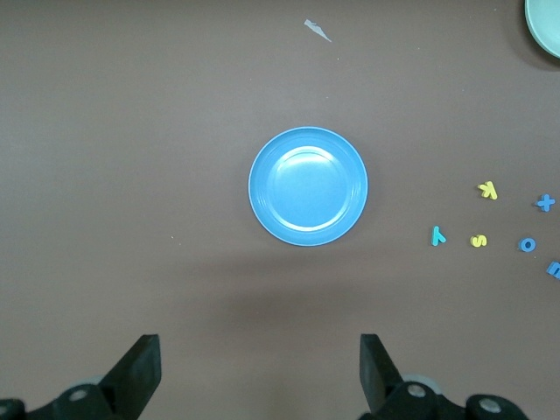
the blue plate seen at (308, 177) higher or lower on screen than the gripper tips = higher
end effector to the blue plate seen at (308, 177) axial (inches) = 16.6
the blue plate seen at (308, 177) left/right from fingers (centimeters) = right by 5.3
